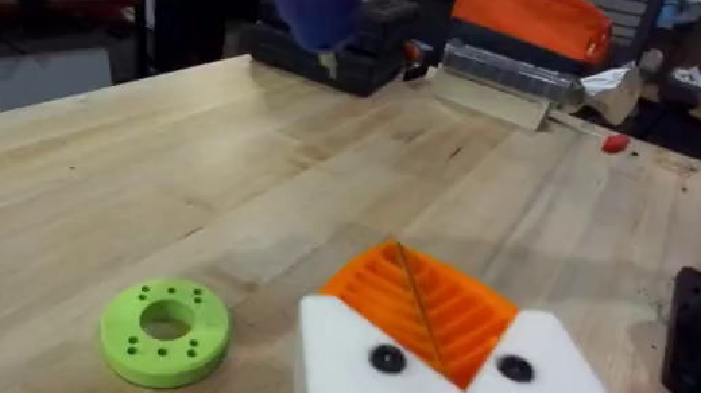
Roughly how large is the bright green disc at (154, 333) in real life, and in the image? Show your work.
Real size ≈ 8.6 cm
Edges: (100, 333), (229, 333)
Size in the image = 229 - 100 = 129 px
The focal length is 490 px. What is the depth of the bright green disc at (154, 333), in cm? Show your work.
Depth = focal length * real size / size in the image = 490 * 8.6 / 129 = 32.7 cm
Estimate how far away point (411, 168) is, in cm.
61.8
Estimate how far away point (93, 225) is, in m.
0.444
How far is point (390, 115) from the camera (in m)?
0.751
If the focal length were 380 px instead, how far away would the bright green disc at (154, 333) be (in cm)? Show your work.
Depth = focal length * real size / size in the image = 380 * 8.6 / 129 = 25.3 cm
